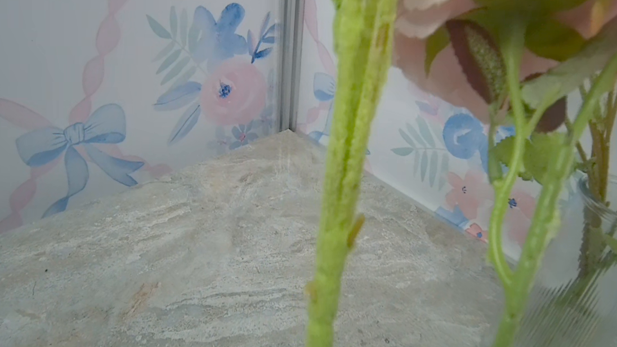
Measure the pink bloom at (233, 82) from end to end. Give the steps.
True size ≈ 11.3 cm
Opposite edges: (233, 59), (233, 124)
Size in pixels = 124 - 59 = 65 px
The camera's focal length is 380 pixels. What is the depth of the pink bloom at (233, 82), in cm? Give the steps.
Distance = focal length × true size / size in pixels = 380 × 11.3 / 65 = 66.1 cm
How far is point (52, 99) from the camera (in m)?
0.502
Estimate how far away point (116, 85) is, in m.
0.551
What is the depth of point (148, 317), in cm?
39.9
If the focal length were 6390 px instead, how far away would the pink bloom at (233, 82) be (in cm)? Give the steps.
Distance = focal length × true size / size in pixels = 6390 × 11.3 / 65 = 1110.9 cm
